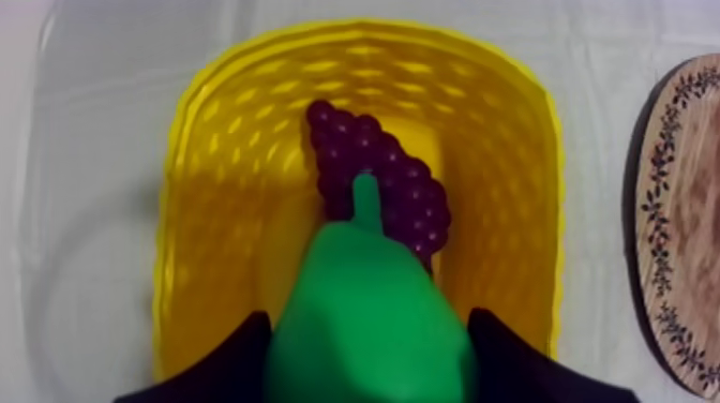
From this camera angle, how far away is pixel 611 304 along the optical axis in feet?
0.873

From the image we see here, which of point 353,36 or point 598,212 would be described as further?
point 598,212

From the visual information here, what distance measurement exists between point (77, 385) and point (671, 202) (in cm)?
55.0

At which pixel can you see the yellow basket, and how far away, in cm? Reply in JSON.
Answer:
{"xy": [193, 140], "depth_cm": 20.2}

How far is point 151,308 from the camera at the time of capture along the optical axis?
1.003 ft

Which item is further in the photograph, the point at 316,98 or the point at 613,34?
the point at 613,34

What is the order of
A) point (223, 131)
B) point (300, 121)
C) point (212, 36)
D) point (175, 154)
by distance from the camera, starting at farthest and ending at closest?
point (212, 36) → point (300, 121) → point (223, 131) → point (175, 154)

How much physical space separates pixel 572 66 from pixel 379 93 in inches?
6.52

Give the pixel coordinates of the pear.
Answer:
[364, 311]

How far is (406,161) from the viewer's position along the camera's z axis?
245mm

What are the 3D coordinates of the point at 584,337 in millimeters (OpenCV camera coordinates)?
(169, 99, 268)

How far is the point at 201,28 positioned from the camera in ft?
1.047

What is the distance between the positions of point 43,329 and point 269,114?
0.332m

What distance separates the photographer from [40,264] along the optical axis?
323mm

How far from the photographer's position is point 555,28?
0.287 metres

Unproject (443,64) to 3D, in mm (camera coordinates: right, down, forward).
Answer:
(44, -75, 209)

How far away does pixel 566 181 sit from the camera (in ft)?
0.904

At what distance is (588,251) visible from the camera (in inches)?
10.58

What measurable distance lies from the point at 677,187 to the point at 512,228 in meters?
0.179

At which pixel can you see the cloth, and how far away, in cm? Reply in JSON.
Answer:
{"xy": [98, 64], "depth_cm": 33.2}
